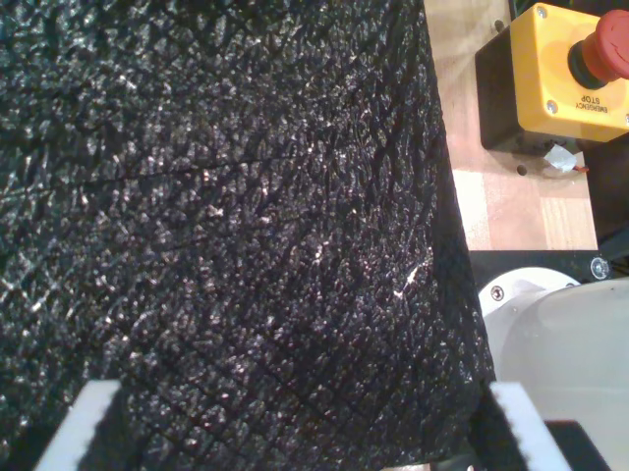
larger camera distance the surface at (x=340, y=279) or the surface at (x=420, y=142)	the surface at (x=420, y=142)
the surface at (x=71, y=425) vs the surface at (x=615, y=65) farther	the surface at (x=615, y=65)
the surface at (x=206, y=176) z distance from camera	214 mm
